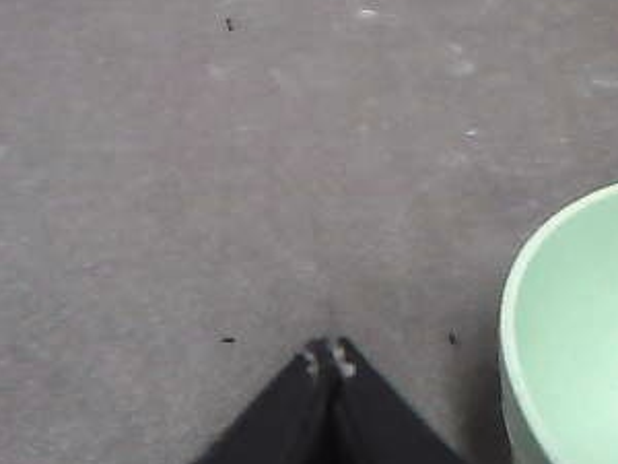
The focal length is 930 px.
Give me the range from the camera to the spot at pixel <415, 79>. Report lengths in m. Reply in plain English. The spot at pixel <415, 79> sits about 0.468 meters away.
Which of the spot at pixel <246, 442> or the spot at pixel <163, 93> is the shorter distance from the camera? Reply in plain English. Going with the spot at pixel <246, 442>.
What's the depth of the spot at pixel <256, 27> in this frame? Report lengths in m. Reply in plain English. It's about 0.517 meters away.
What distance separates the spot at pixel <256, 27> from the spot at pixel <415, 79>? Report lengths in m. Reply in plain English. The distance is about 0.103 meters.
